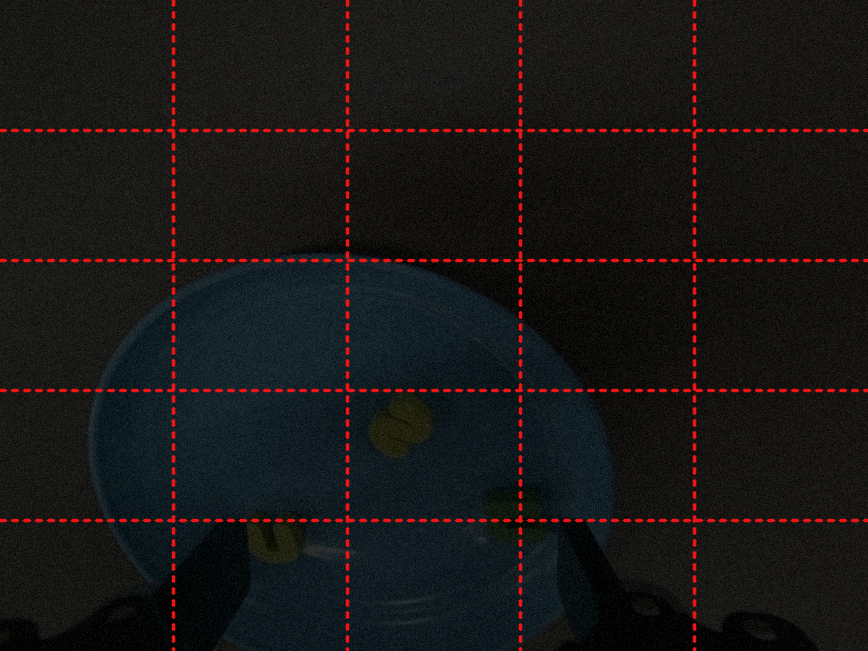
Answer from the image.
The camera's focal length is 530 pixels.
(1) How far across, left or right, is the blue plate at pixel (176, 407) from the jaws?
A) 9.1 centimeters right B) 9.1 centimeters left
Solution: B) 9.1 centimeters left
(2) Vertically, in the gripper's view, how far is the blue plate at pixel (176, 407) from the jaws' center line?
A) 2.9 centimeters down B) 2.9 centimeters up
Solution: B) 2.9 centimeters up
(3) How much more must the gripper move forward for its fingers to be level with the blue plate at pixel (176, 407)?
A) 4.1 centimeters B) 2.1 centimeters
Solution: A) 4.1 centimeters
